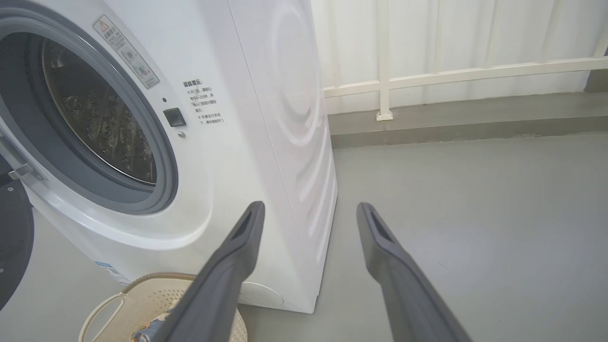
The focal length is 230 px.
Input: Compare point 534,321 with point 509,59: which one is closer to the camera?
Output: Point 534,321
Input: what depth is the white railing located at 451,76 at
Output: 968 mm
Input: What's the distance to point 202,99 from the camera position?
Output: 241 mm
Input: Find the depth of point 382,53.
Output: 961 mm
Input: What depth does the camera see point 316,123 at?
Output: 561 mm
